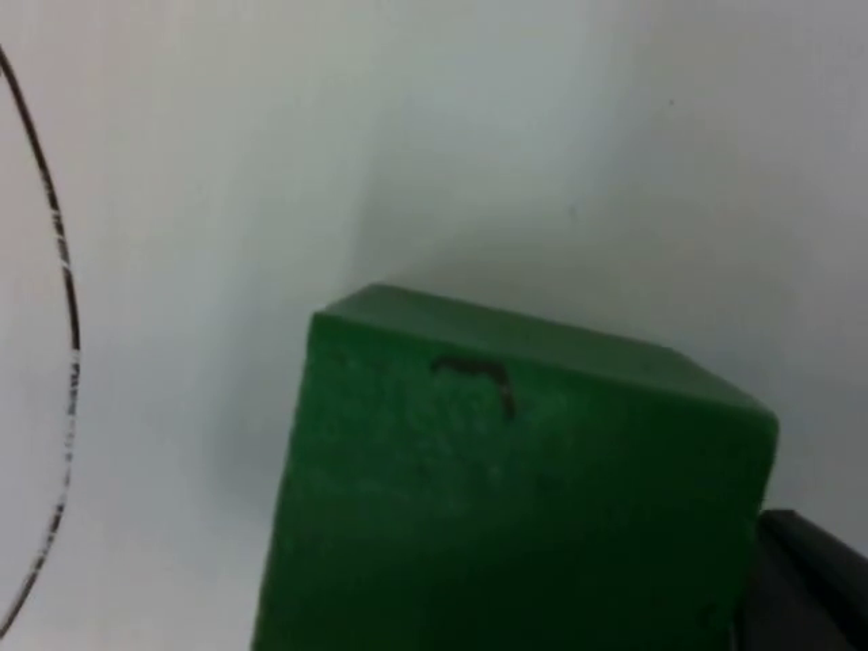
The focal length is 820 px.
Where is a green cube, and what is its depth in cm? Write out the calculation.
Location: (516, 502)
Edge pixels: (287, 462), (751, 547)
Size in the image = √((751 - 287)² + (547 - 462)²) = 472 px
Real size ≈ 5.2 cm
Distance = focal length × real size / size in the image = 820 × 5.2 / 472 = 9.0 cm
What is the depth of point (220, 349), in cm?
14.2
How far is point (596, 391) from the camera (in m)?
0.090
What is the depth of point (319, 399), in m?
0.092
